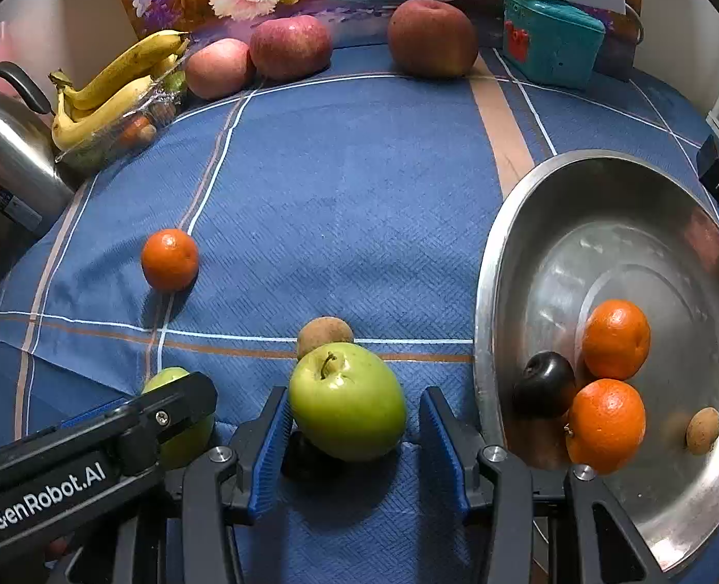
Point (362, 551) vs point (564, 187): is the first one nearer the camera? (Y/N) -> Y.
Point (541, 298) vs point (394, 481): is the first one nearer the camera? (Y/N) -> N.
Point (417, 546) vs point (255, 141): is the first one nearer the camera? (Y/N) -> Y.
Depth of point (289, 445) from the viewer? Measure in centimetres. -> 11.4 centimetres.
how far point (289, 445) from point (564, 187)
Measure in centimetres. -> 18.0 centimetres.
